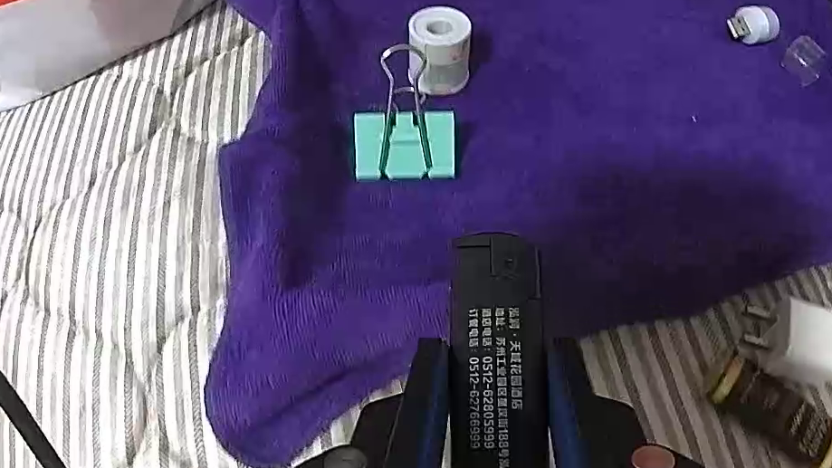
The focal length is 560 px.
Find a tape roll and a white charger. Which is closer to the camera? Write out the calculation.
Tape roll: at (440, 49), depth: about 23.8 cm
White charger: at (813, 340), depth: about 18.2 cm
Compare the depths: 18.2 < 23.8
Closer: white charger
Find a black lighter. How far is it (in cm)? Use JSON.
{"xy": [499, 399], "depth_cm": 11.2}
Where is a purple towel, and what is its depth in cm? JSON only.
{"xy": [595, 127], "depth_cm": 25.6}
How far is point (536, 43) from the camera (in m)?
0.285
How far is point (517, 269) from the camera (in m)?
0.126
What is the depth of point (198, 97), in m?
0.255
